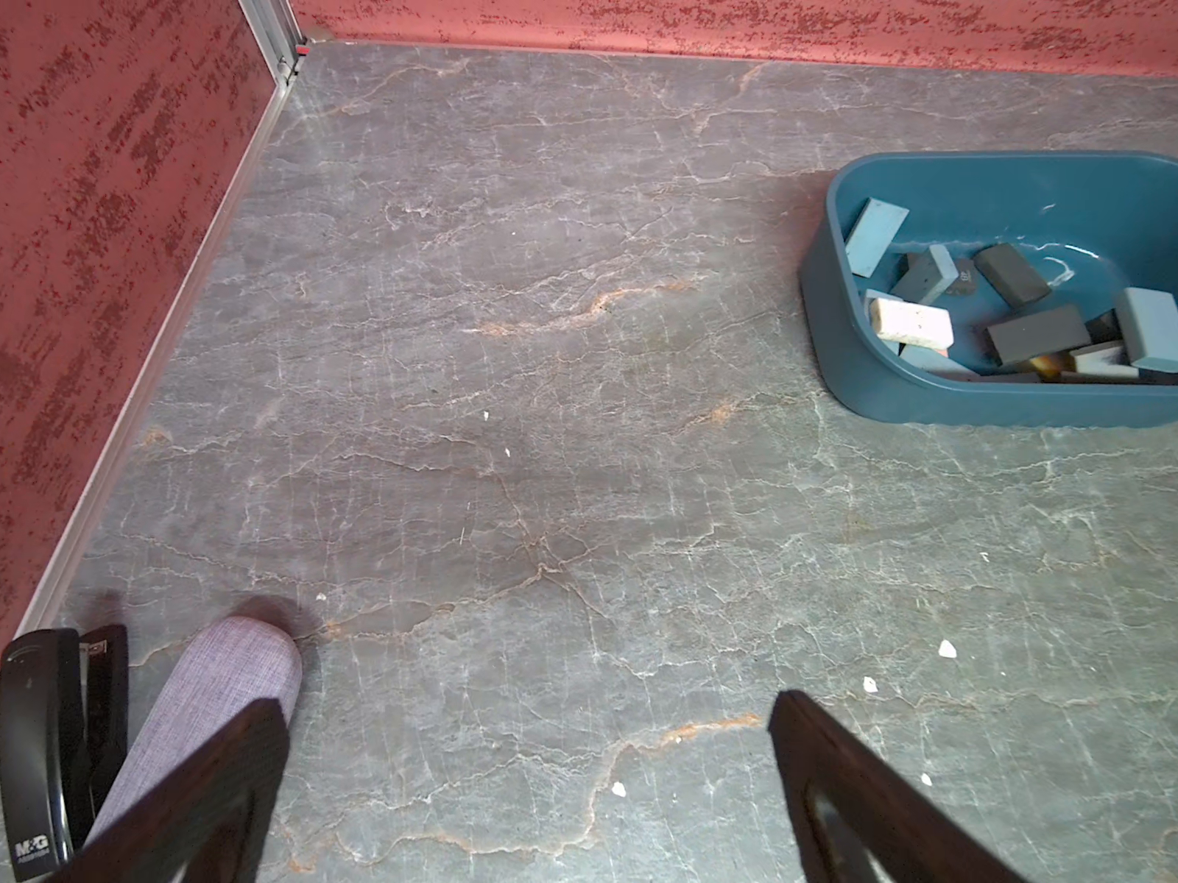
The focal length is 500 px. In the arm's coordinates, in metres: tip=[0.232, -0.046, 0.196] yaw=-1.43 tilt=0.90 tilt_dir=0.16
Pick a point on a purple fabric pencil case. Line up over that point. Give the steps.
Purple fabric pencil case: pixel (224, 688)
Going straight down, the gripper lands at: (536, 696)
Gap right in the image ≈ -0.153 m
Gap up in the image ≈ 0.004 m
Image right, in the arm's axes = (cos(yaw), sin(yaw)) = (cos(-1.43), sin(-1.43)) = (0.140, -0.990)
Image up, in the arm's axes = (-sin(yaw), cos(yaw)) = (0.990, 0.140)
Move = gap right × image right + gap up × image up = -0.153 × (0.140, -0.990) + 0.004 × (0.990, 0.140) = (-0.017, 0.152) m
Target = tip + move = (0.232, -0.046) + (-0.017, 0.152) = (0.215, 0.106) m
Distance to move = √((-0.017)² + 0.152²) = 0.153 m
Lined up before the move (within 0.02 m)? 0.153 ≥ 0.02, so no
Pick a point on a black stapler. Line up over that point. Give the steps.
Black stapler: pixel (40, 749)
Going straight down, the gripper lands at: (536, 696)
Gap right in the image ≈ -0.229 m
Gap up in the image ≈ -0.019 m
Image right, in the arm's axes = (cos(yaw), sin(yaw)) = (cos(-1.43), sin(-1.43)) = (0.140, -0.990)
Image up, in the arm's axes = (-sin(yaw), cos(yaw)) = (0.990, 0.140)
Move = gap right × image right + gap up × image up = -0.229 × (0.140, -0.990) + (-0.019) × (0.990, 0.140) = (-0.051, 0.224) m
Target = tip + move = (0.232, -0.046) + (-0.051, 0.224) = (0.181, 0.178) m
Distance to move = √((-0.051)² + 0.224²) = 0.230 m
Lined up before the move (within 0.02 m)? 0.230 ≥ 0.02, so no
